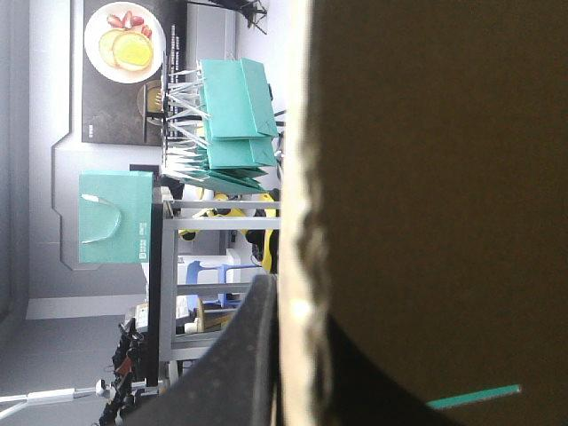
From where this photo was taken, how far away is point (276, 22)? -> about 4136 millimetres
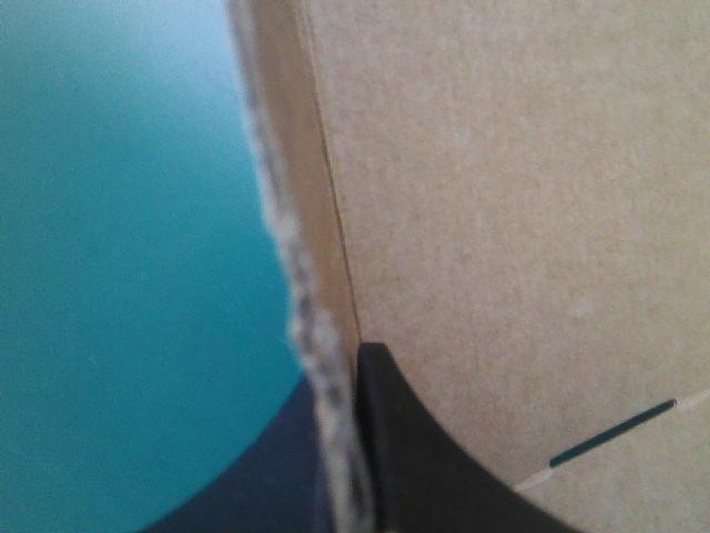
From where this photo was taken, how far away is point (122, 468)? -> about 344 millimetres
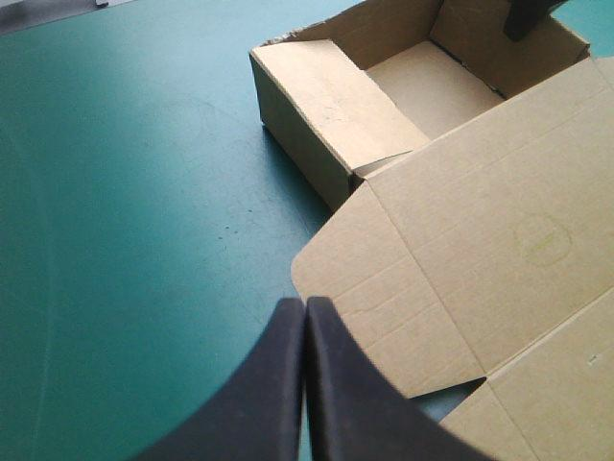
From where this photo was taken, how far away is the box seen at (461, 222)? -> about 342 millimetres
